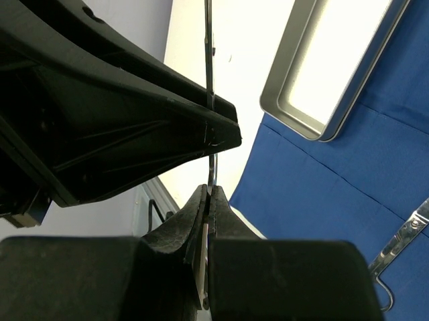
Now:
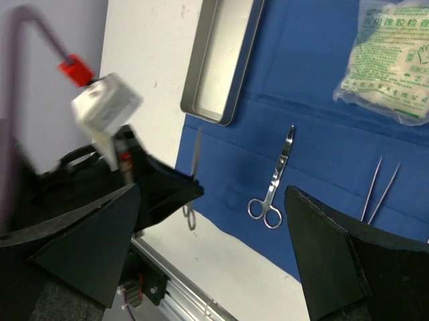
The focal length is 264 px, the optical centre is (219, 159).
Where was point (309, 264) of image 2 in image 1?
on the gripper
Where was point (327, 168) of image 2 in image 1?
out of view
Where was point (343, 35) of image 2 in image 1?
out of view
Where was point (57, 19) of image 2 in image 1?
out of view
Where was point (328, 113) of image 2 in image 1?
out of view
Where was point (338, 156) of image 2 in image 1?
out of view
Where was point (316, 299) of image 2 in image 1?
on the gripper
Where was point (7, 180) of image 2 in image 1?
out of view
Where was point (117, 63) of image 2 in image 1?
[187, 24]
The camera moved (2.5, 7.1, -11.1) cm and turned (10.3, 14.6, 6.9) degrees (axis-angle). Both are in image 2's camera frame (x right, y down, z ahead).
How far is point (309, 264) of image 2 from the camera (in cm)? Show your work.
In image 1: it moves with the camera, so can't triangulate
Estimated depth ≈ 10.8 cm
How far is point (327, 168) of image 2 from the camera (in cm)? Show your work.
In image 1: out of view, so can't triangulate
Estimated depth ≈ 30.0 cm
